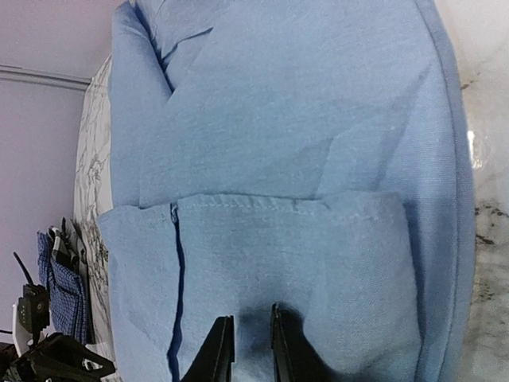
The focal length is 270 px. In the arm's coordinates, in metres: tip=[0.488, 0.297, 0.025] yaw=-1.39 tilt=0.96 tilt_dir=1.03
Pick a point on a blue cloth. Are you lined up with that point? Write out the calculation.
Blue cloth: pixel (303, 99)
Spot straight below the gripper: (264, 322)
Error right in the image ≈ 0.019 m
Error up in the image ≈ 0.084 m
Image right, in the arm's axes = (cos(yaw), sin(yaw)) = (cos(-1.39), sin(-1.39)) = (0.180, -0.984)
Image up, in the arm's axes = (-sin(yaw), cos(yaw)) = (0.984, 0.180)
Move = error right × image right + error up × image up = 0.019 × (0.180, -0.984) + 0.084 × (0.984, 0.180) = (0.086, -0.004) m
New position = tip + move = (0.488, 0.297) + (0.086, -0.004) = (0.574, 0.293) m
Length of the move = √(0.086² + (-0.004)²) = 0.086 m
Lined up (within 0.02 m)? 0.086 ≥ 0.02, so no
